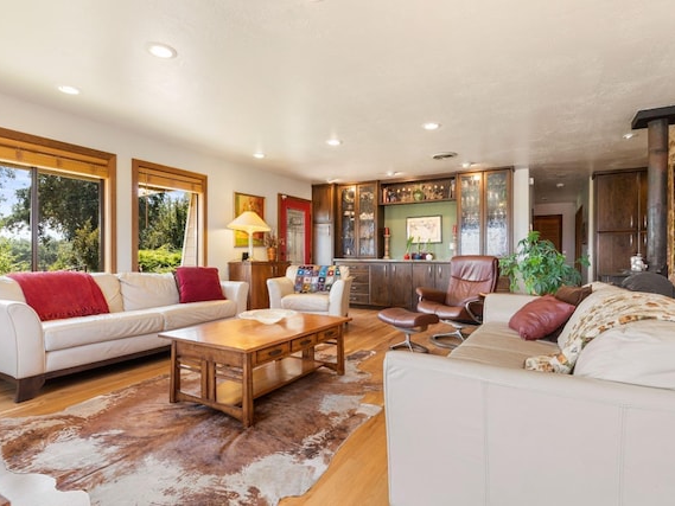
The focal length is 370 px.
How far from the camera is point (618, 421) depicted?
3.06 ft

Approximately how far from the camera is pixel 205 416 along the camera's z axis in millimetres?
2176

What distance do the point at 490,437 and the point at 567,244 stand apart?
9.31 m

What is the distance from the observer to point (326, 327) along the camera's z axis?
266cm

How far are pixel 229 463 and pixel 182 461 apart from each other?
0.23 metres

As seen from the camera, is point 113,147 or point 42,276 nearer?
point 42,276

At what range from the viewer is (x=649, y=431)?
0.91 m

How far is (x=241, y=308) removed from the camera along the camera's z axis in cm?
432

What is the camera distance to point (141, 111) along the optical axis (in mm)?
3458

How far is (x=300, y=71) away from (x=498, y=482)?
260cm

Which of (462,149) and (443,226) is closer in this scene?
(462,149)

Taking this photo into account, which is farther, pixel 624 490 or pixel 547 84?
pixel 547 84

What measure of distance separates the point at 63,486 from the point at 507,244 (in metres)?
5.61

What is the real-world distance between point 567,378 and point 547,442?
0.61 ft

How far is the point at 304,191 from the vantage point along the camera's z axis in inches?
273

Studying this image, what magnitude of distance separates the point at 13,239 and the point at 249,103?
2.46 m

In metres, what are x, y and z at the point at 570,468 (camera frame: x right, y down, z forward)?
(0.64, 0.59, 0.98)

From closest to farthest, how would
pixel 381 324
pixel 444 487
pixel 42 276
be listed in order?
pixel 444 487
pixel 42 276
pixel 381 324

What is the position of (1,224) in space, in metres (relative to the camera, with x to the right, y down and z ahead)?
(-2.95, -0.25, 3.30)

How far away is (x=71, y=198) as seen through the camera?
380 cm

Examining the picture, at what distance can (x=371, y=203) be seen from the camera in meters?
6.69

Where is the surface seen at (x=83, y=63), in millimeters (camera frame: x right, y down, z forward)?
(-1735, -1301, 2554)

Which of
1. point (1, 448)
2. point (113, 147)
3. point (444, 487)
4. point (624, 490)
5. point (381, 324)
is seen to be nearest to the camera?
point (624, 490)
